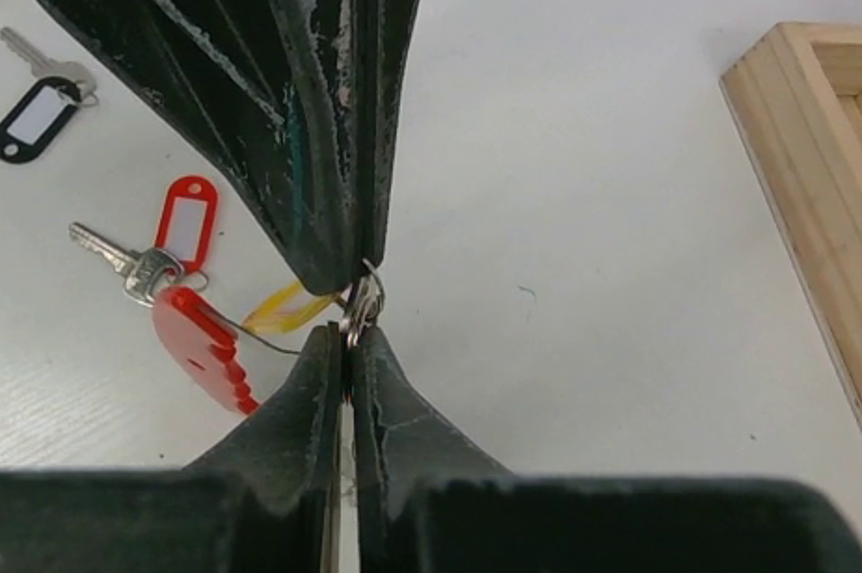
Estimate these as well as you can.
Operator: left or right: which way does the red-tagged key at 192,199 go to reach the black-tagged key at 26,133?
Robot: left
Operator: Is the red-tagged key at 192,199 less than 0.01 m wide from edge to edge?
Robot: no
